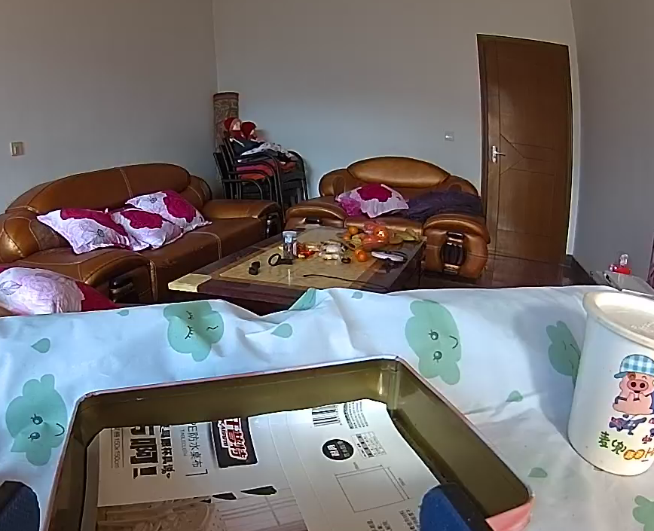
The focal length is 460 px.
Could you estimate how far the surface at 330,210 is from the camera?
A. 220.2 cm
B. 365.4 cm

B. 365.4 cm

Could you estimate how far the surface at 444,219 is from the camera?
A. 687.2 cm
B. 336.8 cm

B. 336.8 cm

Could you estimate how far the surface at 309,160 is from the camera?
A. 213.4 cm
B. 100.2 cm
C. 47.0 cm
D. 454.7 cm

D. 454.7 cm

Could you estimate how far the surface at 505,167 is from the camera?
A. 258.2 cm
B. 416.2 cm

B. 416.2 cm

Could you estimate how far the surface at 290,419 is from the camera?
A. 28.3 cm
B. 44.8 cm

A. 28.3 cm

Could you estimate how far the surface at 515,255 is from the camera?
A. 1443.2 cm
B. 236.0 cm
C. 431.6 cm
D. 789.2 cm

C. 431.6 cm

